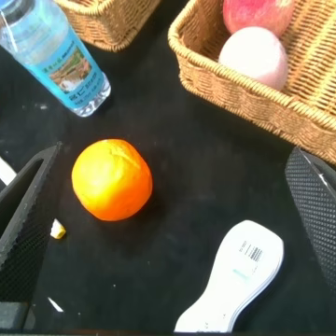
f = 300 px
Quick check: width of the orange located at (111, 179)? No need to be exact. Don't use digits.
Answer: Seven centimetres.
